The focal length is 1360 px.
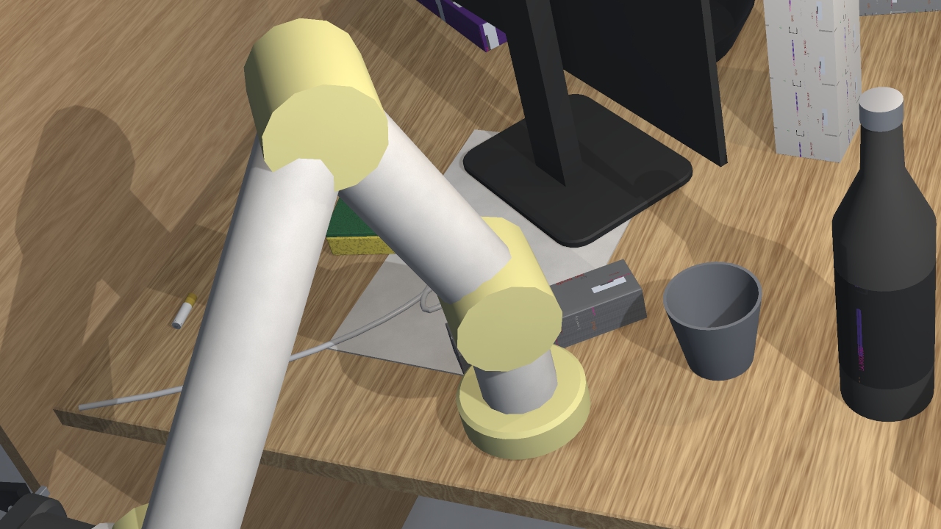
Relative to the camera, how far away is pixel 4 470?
259.7 cm

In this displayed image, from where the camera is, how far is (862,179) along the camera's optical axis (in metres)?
0.999

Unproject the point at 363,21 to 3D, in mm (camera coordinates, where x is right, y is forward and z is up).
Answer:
(-141, 1794, 320)

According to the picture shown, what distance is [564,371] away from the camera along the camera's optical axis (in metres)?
1.197

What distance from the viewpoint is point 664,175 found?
4.614ft

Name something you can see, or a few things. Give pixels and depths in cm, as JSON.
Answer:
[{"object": "monitor", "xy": [611, 151], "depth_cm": 145.5}, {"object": "cup", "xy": [711, 307], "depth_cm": 122.4}]

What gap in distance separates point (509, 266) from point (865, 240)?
272 millimetres

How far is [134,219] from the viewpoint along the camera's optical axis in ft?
5.148

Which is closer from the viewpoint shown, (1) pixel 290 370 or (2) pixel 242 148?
(1) pixel 290 370

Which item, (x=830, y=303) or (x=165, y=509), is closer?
(x=165, y=509)

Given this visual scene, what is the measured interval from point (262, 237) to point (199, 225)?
0.619 metres

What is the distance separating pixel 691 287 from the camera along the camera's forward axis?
1.209 m

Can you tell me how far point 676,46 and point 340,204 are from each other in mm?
453

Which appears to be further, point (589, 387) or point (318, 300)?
point (318, 300)

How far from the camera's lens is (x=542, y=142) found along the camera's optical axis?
141.8cm

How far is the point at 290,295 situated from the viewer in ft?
3.115

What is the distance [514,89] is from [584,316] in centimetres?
43.9

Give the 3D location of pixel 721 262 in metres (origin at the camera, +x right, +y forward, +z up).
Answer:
(0.221, 1.198, 0.002)
